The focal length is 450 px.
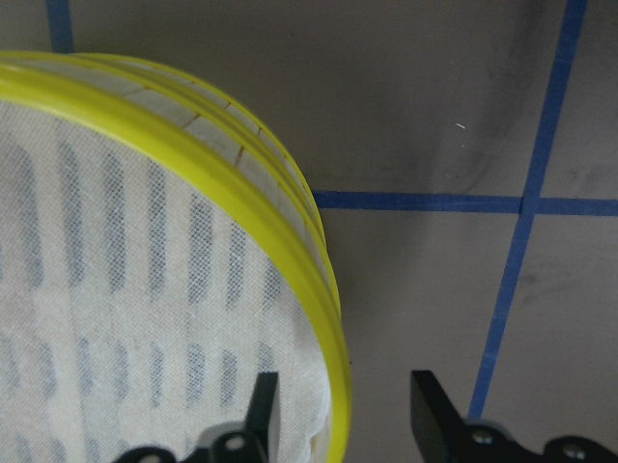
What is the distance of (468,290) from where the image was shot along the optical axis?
27.2 centimetres

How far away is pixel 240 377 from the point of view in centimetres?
17.6

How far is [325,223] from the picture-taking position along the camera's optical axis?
0.817 ft

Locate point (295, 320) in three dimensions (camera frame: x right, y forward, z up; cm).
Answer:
(-0.7, 16.6, -3.4)

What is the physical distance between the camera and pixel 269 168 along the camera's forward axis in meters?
0.147

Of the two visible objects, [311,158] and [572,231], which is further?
[572,231]

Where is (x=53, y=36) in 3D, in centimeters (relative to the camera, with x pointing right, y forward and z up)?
(-12.0, 20.4, 8.9)

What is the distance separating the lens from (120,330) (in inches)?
6.52

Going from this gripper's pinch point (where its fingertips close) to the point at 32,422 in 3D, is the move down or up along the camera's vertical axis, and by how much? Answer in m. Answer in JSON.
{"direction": "down", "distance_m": 0.019}

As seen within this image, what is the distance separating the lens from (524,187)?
0.816 feet

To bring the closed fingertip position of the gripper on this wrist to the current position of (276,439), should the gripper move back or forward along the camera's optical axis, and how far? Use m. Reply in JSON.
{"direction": "back", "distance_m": 0.025}

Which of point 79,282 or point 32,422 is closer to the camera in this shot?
point 79,282

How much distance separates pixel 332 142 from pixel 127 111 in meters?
0.137

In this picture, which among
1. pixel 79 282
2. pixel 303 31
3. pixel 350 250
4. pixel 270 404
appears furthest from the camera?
pixel 350 250

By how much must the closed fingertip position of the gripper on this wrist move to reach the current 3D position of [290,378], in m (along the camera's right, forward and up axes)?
(-0.020, 0.016, 0.001)

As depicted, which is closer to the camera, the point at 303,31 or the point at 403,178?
the point at 303,31

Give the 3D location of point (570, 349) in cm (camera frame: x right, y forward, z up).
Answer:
(16.9, 29.4, -8.0)

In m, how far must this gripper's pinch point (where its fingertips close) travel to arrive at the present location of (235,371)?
0.045

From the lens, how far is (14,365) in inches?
6.64

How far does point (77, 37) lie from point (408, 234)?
7.64 inches

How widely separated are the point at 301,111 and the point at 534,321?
7.77 inches

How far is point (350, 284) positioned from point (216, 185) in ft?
0.543

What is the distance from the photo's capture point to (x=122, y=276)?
15.7cm

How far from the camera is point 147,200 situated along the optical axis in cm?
14.5

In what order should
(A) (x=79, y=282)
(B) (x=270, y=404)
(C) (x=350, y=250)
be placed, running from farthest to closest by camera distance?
(C) (x=350, y=250) → (A) (x=79, y=282) → (B) (x=270, y=404)

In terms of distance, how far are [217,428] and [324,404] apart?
0.054 meters

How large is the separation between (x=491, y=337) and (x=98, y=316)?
0.760ft
